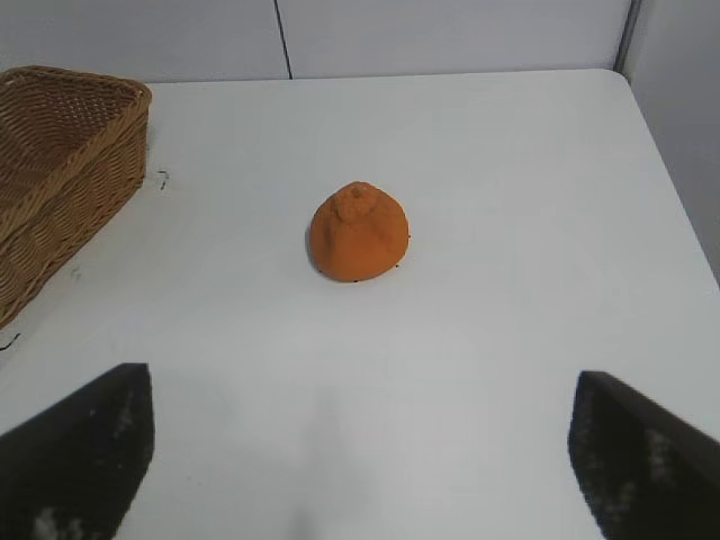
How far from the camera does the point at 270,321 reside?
0.447m

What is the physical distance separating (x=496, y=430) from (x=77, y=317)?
1.089 ft

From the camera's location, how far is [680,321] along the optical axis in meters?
0.423

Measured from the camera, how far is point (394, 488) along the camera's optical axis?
1.150ft

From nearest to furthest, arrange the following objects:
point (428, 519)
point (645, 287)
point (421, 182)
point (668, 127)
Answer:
point (428, 519)
point (645, 287)
point (421, 182)
point (668, 127)

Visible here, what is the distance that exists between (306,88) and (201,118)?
0.128 metres

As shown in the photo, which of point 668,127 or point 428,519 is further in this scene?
point 668,127

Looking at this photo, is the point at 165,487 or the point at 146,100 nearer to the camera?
the point at 165,487

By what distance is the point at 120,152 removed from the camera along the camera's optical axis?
492 mm

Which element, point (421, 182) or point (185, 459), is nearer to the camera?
point (185, 459)

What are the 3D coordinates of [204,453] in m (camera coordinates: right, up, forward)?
(-0.103, -0.127, 0.375)

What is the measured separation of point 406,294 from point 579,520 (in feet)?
0.641

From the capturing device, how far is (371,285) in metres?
0.466

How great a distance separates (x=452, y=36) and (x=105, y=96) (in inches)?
14.76

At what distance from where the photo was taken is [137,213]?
547mm

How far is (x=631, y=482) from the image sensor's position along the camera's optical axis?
0.099m

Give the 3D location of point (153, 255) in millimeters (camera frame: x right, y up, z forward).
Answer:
(-184, 1, 506)

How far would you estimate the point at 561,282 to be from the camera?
45.4 centimetres

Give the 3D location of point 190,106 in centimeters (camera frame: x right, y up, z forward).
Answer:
(-20.2, 17.6, 67.7)

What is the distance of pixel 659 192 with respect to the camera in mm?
520

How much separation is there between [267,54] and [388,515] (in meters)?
0.538

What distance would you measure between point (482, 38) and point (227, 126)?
0.304 metres

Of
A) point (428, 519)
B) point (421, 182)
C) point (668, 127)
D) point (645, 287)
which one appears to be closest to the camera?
point (428, 519)
